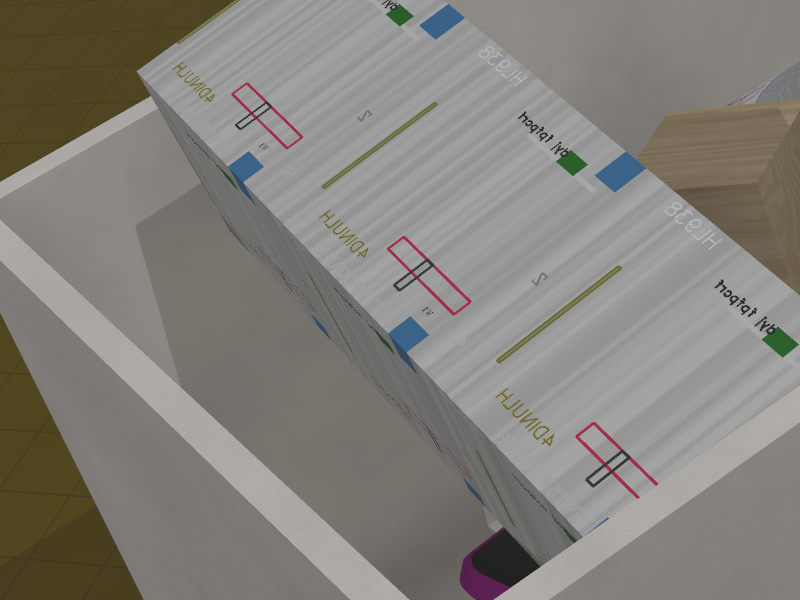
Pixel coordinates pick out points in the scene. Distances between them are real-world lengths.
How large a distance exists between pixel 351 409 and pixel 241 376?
48mm

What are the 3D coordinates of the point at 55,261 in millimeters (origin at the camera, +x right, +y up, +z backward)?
(-102, 11, -609)

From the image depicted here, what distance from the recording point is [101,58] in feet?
3.731

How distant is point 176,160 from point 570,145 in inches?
6.49

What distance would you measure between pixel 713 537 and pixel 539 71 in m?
0.285

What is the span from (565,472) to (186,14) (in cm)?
75.3

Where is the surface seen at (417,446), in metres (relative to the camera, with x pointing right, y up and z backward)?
(0.006, -0.051, -0.716)

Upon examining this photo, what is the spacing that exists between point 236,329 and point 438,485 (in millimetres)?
114

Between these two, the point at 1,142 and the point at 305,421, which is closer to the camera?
the point at 305,421

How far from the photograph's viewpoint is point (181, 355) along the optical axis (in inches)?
25.48

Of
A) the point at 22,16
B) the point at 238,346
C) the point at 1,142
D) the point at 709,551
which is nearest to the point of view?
the point at 709,551

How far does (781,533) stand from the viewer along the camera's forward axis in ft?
1.431

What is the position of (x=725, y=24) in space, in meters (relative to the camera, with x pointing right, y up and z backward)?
(0.113, 0.096, -0.716)

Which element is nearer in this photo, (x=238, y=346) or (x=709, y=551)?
(x=709, y=551)

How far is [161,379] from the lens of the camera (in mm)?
500

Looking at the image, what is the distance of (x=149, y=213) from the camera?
620 mm

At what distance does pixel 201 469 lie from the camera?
1.577ft

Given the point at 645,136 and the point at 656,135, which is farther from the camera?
the point at 645,136

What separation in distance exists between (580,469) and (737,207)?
0.434ft

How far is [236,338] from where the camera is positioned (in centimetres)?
65.6

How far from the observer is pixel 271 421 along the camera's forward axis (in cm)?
67.7

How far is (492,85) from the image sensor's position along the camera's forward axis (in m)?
0.513

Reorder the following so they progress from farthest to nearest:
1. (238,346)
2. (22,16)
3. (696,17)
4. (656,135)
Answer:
1. (22,16)
2. (696,17)
3. (238,346)
4. (656,135)
